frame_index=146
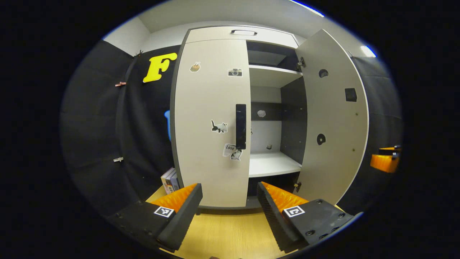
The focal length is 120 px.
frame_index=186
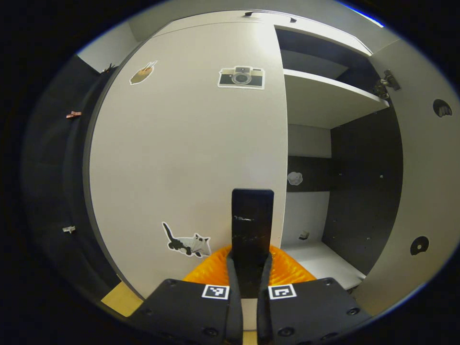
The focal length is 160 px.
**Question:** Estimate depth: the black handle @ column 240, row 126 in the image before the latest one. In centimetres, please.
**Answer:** 32.0

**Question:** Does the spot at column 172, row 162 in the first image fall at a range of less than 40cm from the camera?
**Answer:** no

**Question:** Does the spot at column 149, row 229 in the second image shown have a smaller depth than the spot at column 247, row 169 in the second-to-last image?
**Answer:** yes

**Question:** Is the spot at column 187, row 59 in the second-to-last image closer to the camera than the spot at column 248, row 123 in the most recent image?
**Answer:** no

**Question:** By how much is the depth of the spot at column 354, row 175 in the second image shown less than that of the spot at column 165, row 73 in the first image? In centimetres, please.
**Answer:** 40.0

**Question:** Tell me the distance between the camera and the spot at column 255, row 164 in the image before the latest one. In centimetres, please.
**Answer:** 48.5

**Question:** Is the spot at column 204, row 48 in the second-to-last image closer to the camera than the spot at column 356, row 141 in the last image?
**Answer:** no

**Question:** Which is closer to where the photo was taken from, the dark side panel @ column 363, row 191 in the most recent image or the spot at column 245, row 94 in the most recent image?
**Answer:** spot at column 245, row 94 in the most recent image

